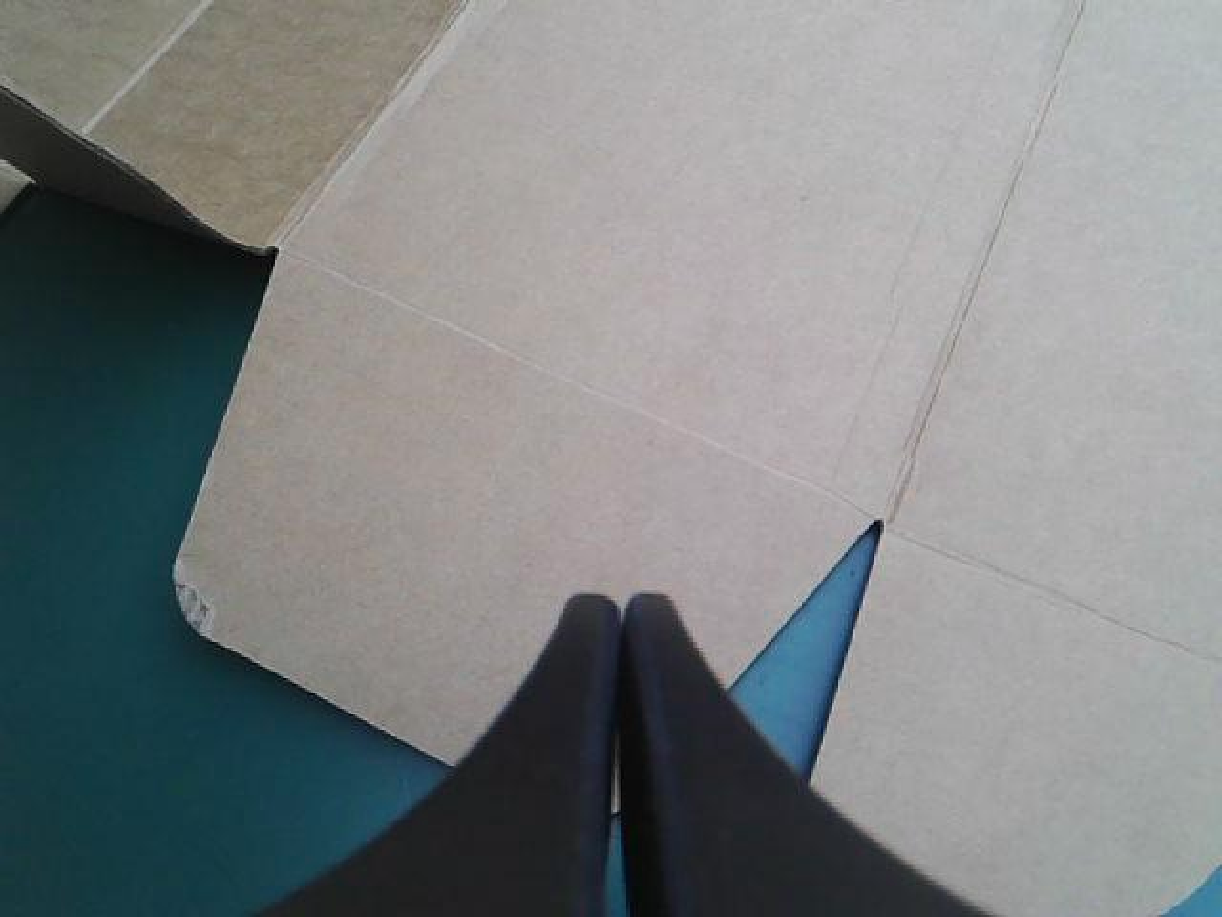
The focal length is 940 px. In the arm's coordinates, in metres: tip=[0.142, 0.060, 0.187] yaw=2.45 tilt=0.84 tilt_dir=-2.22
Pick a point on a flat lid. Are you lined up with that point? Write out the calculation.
Flat lid: pixel (631, 230)
Spot straight below the gripper: (630, 770)
Error right in the image: about -0.001 m
Error up in the image: about 0.152 m
Image right, in the arm's axes = (cos(yaw), sin(yaw)) = (cos(2.45), sin(2.45)) = (-0.770, 0.638)
Image up, in the arm's axes = (-sin(yaw), cos(yaw)) = (-0.638, -0.770)
Move = error right * image right + error up * image up = -0.001 * (-0.770, 0.638) + 0.152 * (-0.638, -0.770) = (-0.096, -0.118) m
Goal = tip + move = (0.142, 0.060) + (-0.096, -0.118) = (0.046, -0.058) m
Length of the move = sqrt((-0.096)^2 + (-0.118)^2) = 0.152 m
Lined up (within 0.02 m)? 0.152 >= 0.02, so no
